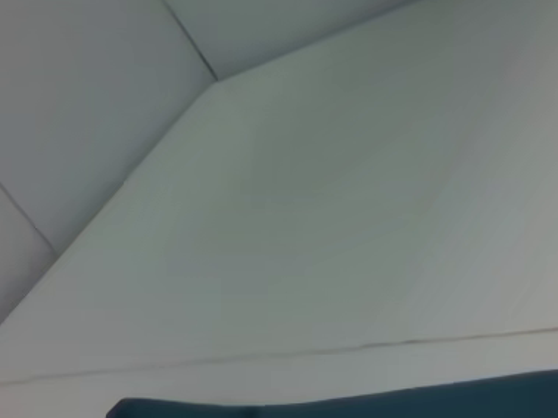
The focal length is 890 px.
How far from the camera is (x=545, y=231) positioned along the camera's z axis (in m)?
0.56

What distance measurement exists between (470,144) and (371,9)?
43.5 cm

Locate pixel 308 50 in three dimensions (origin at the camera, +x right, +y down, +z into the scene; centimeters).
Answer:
(3.9, -20.6, 115.6)

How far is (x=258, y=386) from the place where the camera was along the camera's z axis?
60.4 centimetres

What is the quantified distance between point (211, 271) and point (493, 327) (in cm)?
32.8

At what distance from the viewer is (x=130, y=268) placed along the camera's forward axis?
2.984ft

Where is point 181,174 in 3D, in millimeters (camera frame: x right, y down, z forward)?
(-116, -41, 1059)

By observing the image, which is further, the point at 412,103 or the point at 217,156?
the point at 217,156

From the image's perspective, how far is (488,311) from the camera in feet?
1.75

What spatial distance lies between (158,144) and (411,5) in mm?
389

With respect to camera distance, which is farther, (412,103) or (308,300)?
(412,103)

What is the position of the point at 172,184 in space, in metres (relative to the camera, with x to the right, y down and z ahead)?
(-0.125, -0.028, 1.047)

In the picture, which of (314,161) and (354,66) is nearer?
(314,161)

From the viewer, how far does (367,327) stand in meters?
0.59

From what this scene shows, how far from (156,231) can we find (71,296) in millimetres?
113

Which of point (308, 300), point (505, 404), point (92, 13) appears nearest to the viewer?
point (505, 404)

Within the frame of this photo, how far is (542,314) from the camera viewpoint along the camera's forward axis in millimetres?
506

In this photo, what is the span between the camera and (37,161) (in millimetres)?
1096

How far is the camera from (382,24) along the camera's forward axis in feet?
3.49

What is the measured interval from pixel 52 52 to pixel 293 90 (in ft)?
1.04

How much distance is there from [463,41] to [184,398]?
459 millimetres

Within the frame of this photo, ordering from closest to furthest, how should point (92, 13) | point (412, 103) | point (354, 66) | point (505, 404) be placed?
1. point (505, 404)
2. point (412, 103)
3. point (354, 66)
4. point (92, 13)

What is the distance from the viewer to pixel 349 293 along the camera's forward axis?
63.4cm
